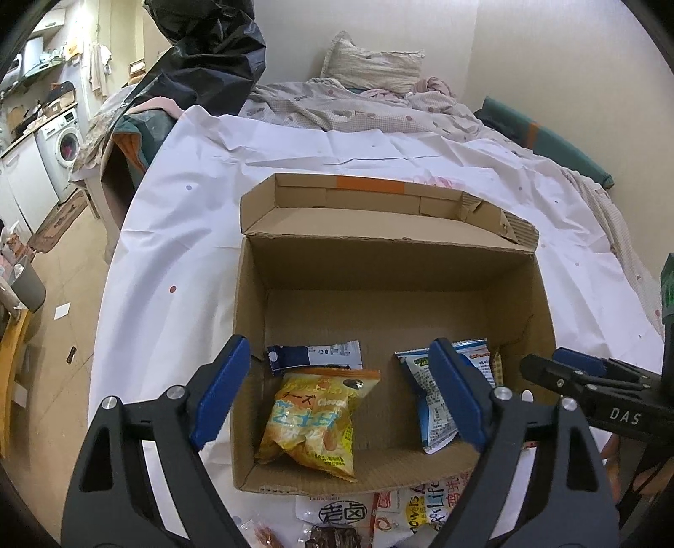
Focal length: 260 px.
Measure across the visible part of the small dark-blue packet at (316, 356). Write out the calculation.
Physical span ~ 9.2 cm
Opposite edges: (267, 360), (361, 353)
Span in the image = sqrt((361 - 267)**2 + (360 - 353)**2) = 94 px
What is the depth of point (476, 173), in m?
0.585
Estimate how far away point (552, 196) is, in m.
0.543
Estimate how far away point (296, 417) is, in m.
0.170
